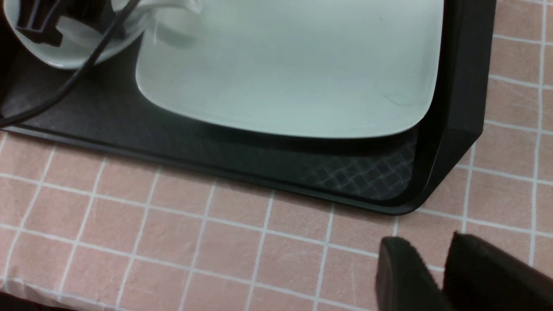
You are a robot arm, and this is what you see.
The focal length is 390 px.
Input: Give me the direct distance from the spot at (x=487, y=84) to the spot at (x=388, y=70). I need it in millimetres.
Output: 76 millimetres
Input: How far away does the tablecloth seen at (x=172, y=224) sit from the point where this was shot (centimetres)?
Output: 31.8 centimetres
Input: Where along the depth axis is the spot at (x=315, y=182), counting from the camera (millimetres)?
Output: 317 millimetres
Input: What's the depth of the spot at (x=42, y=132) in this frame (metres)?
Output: 0.343 metres
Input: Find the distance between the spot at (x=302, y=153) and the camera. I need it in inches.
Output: 12.7 inches
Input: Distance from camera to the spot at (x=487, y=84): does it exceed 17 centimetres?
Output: Yes
